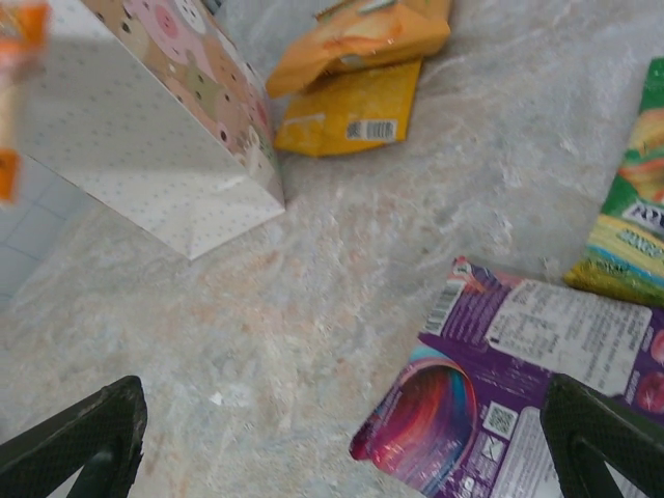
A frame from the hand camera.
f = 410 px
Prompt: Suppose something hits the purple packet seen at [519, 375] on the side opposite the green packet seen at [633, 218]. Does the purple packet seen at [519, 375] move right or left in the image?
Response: right

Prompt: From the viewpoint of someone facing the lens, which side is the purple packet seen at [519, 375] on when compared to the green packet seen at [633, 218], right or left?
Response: right

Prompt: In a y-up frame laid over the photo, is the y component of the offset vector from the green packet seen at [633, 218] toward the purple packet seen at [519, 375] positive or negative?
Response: negative

